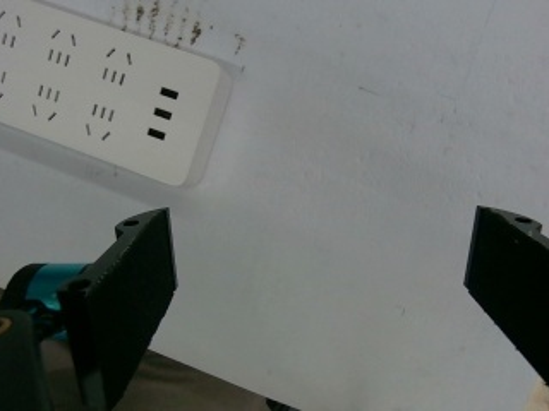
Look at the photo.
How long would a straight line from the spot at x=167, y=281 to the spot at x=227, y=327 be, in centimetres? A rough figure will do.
19 centimetres

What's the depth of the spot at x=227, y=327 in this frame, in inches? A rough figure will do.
11 inches

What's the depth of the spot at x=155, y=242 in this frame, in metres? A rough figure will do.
0.09 metres

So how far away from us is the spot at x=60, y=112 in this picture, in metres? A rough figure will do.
0.26 metres

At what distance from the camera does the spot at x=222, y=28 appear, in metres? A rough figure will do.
0.27 metres

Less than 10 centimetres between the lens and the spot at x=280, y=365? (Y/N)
N

